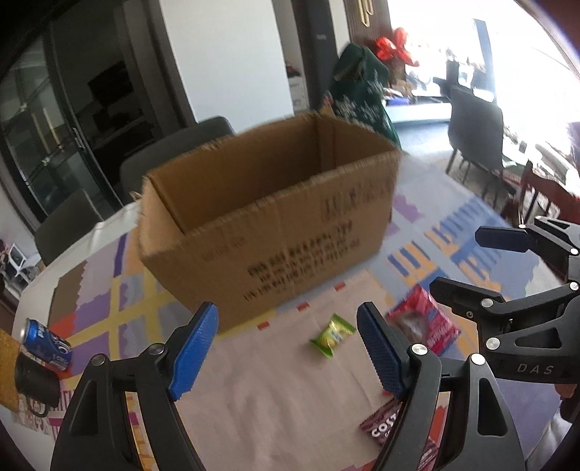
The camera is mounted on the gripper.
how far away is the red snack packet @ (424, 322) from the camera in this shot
About 19.1 cm

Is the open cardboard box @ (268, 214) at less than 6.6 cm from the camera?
No

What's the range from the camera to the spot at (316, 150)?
About 29.2 cm

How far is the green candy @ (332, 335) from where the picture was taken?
About 20.5 cm

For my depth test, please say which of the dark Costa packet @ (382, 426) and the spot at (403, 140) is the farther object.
The spot at (403, 140)

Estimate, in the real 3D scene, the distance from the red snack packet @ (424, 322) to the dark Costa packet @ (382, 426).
About 11.4 cm

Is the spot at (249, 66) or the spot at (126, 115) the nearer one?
The spot at (249, 66)

